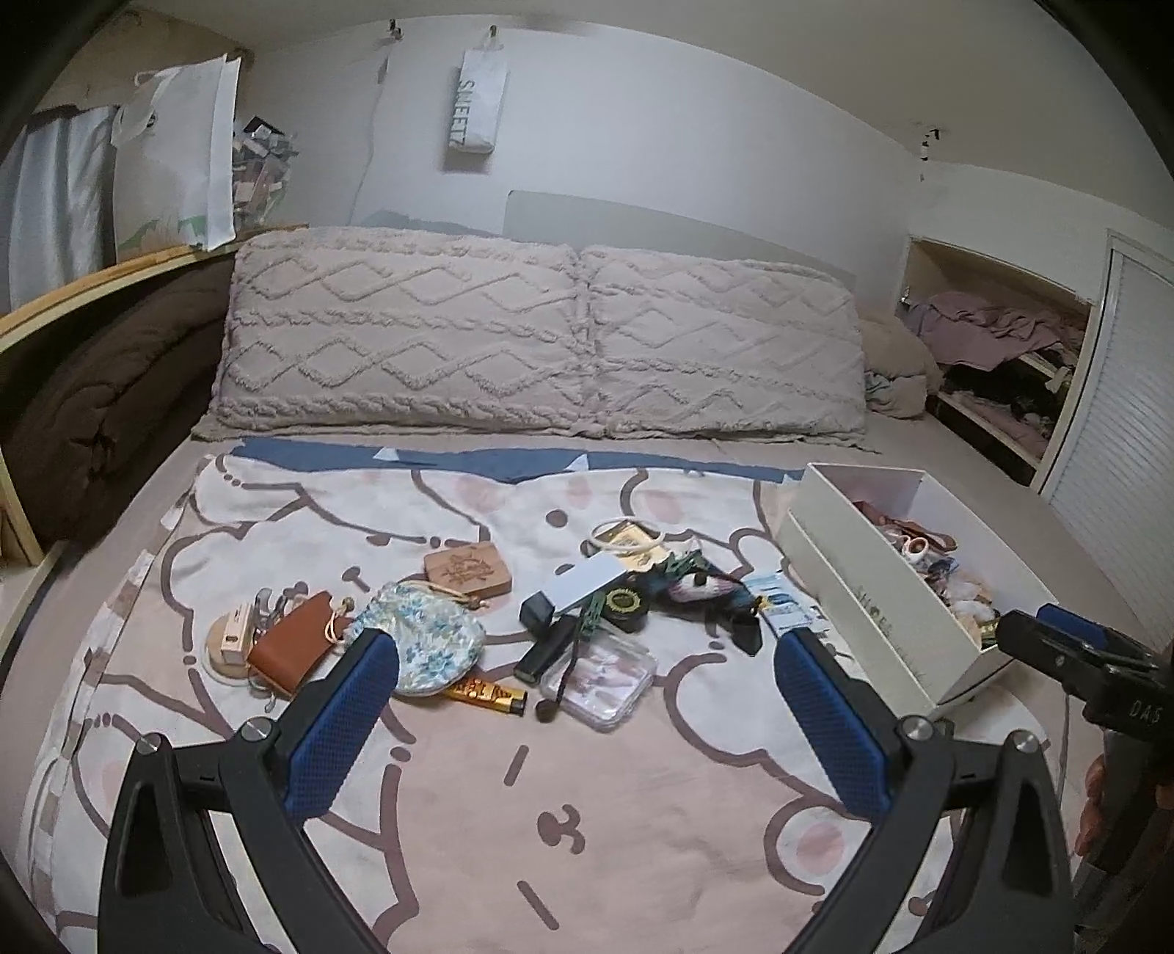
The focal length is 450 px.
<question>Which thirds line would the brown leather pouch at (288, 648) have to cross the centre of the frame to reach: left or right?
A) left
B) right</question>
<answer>B) right</answer>
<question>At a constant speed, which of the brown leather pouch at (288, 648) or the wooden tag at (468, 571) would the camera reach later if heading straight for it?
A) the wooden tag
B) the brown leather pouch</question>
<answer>A) the wooden tag</answer>
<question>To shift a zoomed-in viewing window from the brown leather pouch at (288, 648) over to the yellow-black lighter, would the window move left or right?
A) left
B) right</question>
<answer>B) right</answer>
